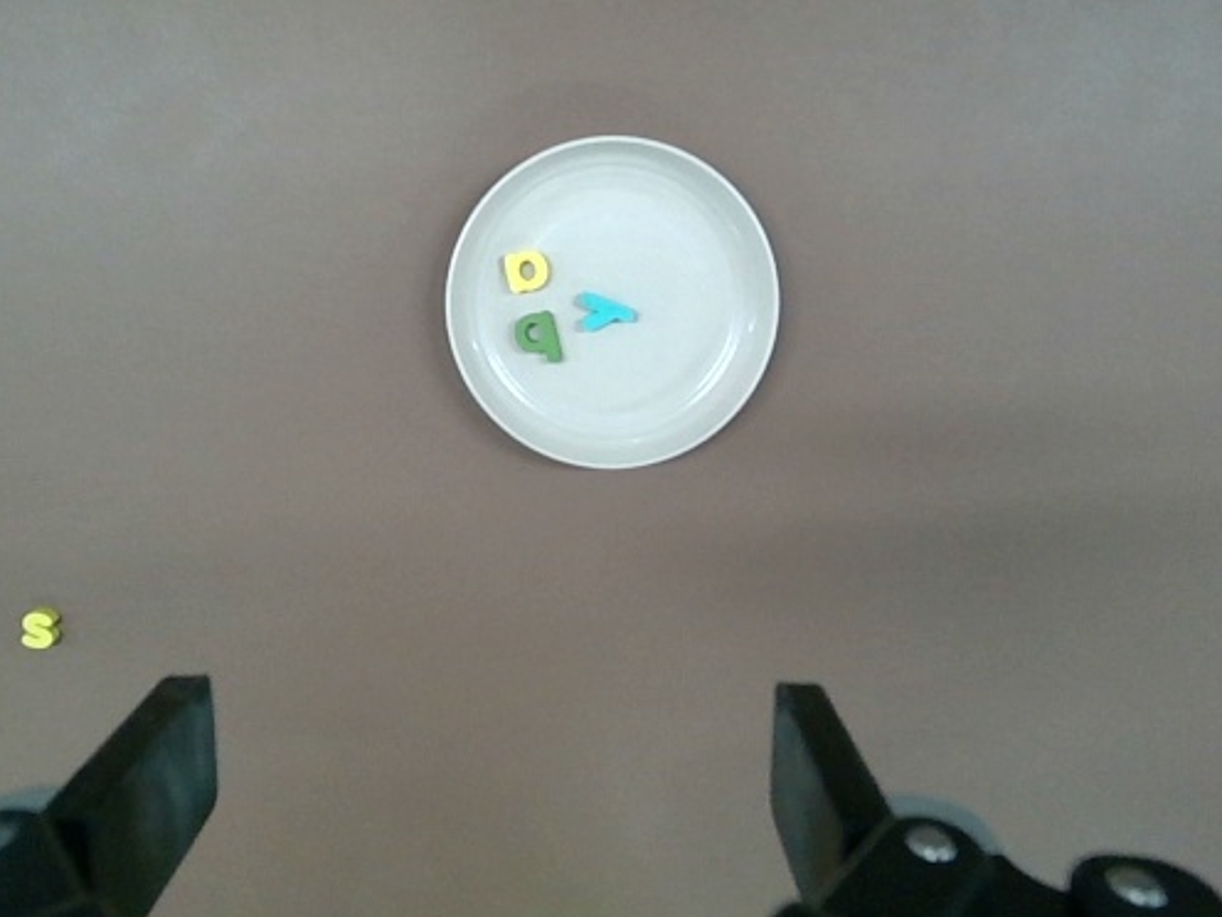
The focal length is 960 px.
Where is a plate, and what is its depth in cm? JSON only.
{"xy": [612, 292], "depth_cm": 58.6}
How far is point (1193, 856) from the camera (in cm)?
64.4
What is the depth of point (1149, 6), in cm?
56.7
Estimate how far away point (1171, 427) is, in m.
0.603
